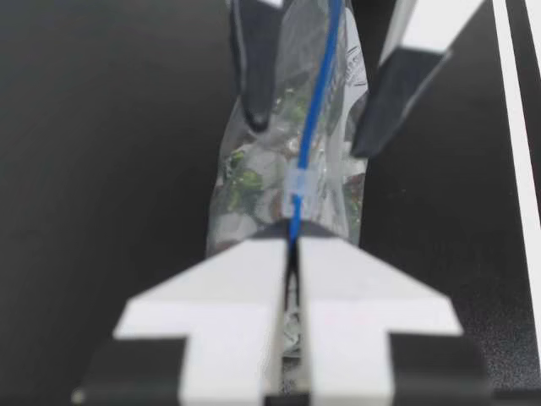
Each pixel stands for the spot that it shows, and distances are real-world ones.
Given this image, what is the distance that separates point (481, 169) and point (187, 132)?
0.632ft

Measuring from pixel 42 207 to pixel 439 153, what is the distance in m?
0.247

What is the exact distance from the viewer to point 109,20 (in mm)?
404

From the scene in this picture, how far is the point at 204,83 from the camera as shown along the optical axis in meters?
0.374

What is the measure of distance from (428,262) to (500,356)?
61 millimetres

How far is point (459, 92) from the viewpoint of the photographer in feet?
1.284

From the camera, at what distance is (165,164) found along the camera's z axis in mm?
332

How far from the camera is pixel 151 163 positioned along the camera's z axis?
331 millimetres

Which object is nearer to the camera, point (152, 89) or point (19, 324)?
point (19, 324)

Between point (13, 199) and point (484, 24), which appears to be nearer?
point (13, 199)

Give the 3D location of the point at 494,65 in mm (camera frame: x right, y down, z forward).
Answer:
(159, -103, 413)

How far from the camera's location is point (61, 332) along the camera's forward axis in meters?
0.267

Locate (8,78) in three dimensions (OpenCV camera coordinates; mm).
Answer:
(-189, -82, 363)

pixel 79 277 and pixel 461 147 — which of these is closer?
pixel 79 277

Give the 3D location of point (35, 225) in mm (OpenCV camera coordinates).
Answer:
(-140, 14, 301)

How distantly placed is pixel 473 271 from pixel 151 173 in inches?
7.78

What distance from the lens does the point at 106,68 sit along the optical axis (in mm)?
376

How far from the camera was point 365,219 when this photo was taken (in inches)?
12.68

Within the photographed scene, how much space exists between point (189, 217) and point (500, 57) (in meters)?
0.276

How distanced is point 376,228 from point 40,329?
0.188m

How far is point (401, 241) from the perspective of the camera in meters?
0.314
